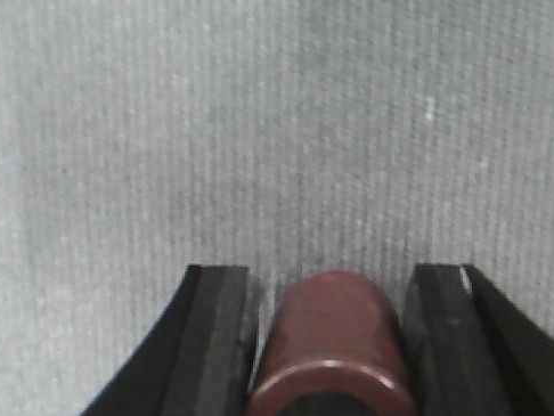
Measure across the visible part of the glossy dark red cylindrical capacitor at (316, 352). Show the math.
True span ≈ 2.4 cm
Opposite edges: (265, 346), (403, 362)
Apparent span = √((403 - 265)² + (362 - 346)²) = 139 px
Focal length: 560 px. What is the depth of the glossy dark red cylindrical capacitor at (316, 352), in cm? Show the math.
Depth = focal length · true span / apparent span = 560 · 2.4 / 139 = 9.7 cm
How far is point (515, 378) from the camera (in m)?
0.080
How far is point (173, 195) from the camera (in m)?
0.127
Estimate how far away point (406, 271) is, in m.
0.128
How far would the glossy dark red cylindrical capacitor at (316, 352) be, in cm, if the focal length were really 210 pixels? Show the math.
Depth = focal length · true span / apparent span = 210 · 2.4 / 139 = 3.6 cm
